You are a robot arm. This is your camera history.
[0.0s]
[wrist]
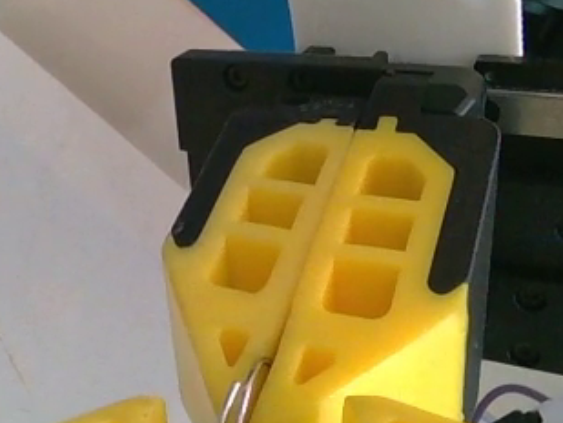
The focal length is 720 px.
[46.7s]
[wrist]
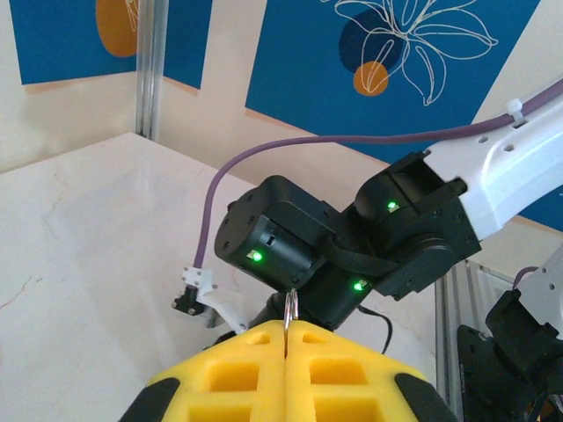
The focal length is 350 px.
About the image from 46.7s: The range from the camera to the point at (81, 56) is 61.3 centimetres.
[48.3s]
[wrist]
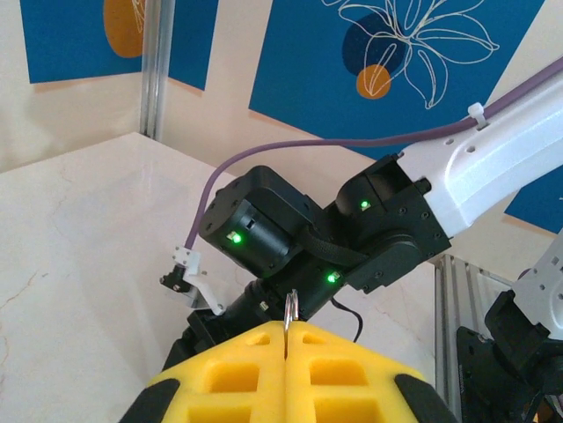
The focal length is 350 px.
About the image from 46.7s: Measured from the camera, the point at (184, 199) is 61.8 centimetres away.
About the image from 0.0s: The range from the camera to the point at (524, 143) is 15.4 centimetres.
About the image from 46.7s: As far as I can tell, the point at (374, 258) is 22.1 centimetres from the camera.
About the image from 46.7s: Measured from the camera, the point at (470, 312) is 55.8 centimetres away.
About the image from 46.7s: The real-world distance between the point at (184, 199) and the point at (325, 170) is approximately 29.4 centimetres.
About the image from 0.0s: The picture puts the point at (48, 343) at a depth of 43.5 centimetres.
